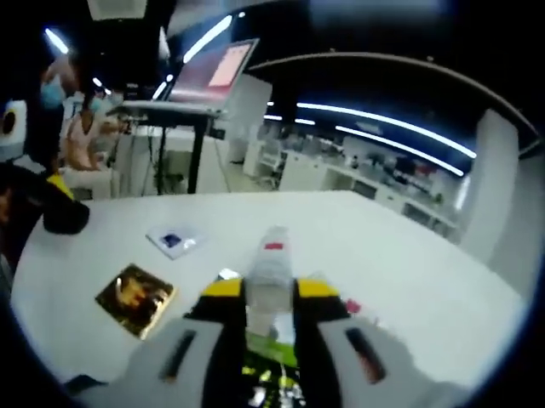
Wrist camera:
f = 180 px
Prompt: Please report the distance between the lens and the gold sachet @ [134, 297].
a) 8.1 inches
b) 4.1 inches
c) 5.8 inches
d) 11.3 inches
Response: b) 4.1 inches

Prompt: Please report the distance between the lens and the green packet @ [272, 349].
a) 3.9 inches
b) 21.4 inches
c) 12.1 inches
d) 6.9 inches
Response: a) 3.9 inches

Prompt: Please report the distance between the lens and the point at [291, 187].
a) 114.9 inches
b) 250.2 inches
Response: a) 114.9 inches

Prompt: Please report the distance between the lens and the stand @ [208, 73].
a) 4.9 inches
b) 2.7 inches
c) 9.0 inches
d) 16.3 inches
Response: d) 16.3 inches

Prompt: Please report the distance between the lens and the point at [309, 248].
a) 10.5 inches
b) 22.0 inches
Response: a) 10.5 inches

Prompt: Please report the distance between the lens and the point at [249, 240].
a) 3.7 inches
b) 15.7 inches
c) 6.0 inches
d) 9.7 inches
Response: d) 9.7 inches

